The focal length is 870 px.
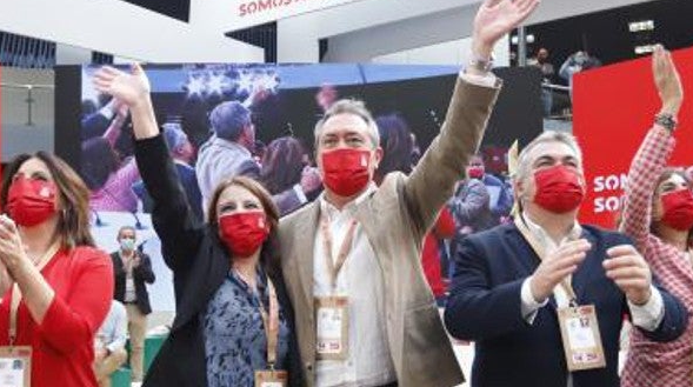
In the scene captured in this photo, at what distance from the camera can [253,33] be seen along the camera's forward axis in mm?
12770

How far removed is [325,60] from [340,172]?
31.7 ft

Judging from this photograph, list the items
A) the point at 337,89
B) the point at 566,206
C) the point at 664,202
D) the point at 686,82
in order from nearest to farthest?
the point at 566,206 < the point at 664,202 < the point at 686,82 < the point at 337,89

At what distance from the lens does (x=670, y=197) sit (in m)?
2.29

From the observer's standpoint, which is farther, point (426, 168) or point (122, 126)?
point (122, 126)

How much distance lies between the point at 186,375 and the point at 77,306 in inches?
13.4

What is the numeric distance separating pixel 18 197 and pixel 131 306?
223 inches

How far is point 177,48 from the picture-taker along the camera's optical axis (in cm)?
1064

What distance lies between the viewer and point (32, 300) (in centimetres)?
185

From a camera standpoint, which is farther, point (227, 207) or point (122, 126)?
point (122, 126)

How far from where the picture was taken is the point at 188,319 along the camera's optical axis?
1852mm

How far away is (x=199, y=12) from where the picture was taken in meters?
11.3

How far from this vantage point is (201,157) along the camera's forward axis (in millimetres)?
9526

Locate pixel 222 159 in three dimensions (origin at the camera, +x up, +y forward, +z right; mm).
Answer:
(367, 9512, -1339)

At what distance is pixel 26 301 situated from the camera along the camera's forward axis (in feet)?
6.18

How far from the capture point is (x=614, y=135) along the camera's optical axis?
8250 millimetres

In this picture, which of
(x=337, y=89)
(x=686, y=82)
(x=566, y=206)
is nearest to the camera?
(x=566, y=206)

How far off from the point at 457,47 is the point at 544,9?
140 cm

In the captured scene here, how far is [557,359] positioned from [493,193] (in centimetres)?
746

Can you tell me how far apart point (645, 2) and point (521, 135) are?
1738 millimetres

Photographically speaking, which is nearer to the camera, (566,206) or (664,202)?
(566,206)

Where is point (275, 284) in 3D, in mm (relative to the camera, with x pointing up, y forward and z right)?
(-200, 1914, -155)

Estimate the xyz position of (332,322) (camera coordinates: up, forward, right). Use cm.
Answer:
(-27, 183, -3)
